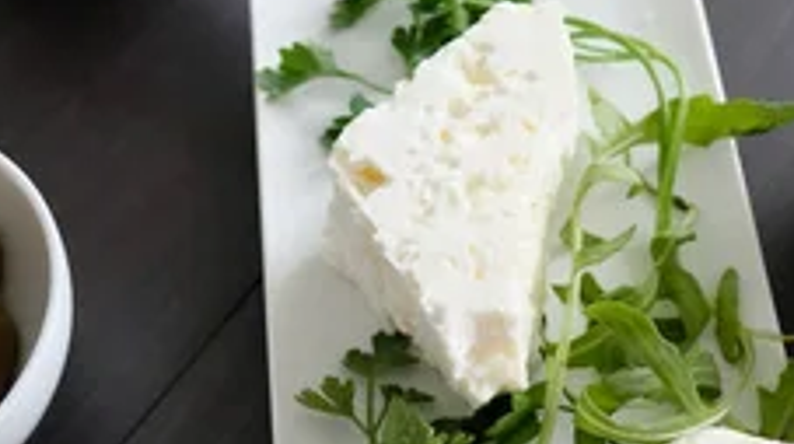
**More than 7 centimetres wide: is that true of the white cheese wedge seen at <463, 197>?**
no

